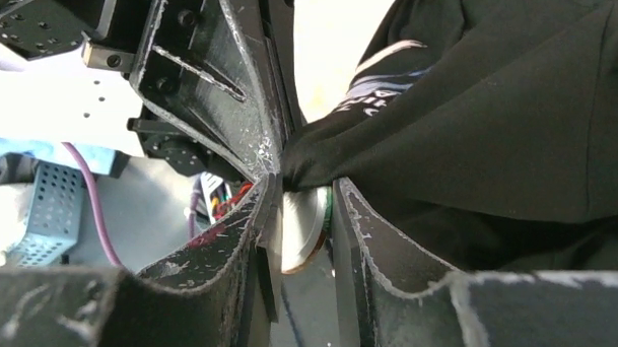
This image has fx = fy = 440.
Counting only the direction the gripper points, the soft black cloth garment at pixel x=534, y=133 is ahead of the jaw tips by 0.045 m.
Relative to my fingers, the soft black cloth garment at pixel x=534, y=133 is on my right.
